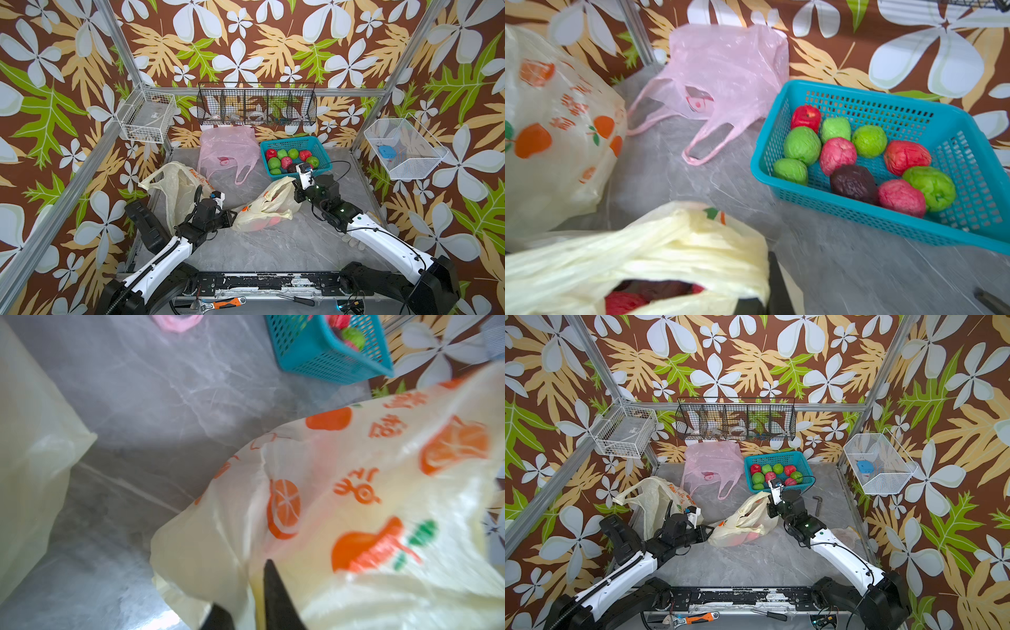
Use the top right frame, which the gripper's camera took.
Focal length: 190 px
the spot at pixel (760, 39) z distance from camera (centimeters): 41.5
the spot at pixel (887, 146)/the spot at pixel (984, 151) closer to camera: spot at pixel (984, 151)
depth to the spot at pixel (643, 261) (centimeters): 7.9
